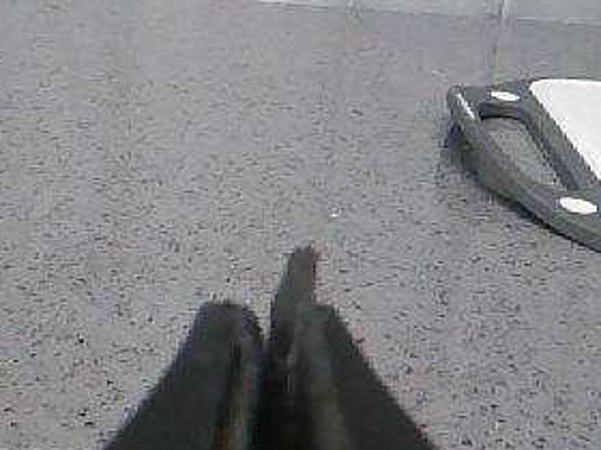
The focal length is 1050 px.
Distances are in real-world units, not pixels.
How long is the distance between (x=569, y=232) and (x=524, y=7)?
0.399m

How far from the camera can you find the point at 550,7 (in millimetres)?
776

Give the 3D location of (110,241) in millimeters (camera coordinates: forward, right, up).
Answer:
(383, -69, -6)

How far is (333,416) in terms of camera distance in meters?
0.095

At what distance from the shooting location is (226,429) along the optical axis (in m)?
0.094

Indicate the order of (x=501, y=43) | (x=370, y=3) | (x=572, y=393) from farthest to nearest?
(x=370, y=3) > (x=501, y=43) > (x=572, y=393)

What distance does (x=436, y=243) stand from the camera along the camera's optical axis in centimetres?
40.5

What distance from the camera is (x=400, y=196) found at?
0.444 metres

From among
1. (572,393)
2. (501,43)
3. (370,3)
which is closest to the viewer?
(572,393)

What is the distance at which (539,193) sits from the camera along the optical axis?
43.3cm

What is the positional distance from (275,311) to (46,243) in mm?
268

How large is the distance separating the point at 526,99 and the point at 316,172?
16.2 centimetres

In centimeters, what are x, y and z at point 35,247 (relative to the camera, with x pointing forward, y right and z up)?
(37.4, -9.4, -0.8)

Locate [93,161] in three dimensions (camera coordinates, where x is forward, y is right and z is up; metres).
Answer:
(0.452, -0.090, 0.027)

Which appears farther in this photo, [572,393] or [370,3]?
[370,3]

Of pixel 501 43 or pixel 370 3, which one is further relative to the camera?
pixel 370 3

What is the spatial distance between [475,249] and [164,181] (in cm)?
13.2

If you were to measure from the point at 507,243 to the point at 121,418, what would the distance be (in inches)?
7.20

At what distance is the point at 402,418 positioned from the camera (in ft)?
0.318

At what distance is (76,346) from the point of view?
31.7cm

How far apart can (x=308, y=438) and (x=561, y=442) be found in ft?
0.695

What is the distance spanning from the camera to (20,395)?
0.292 metres
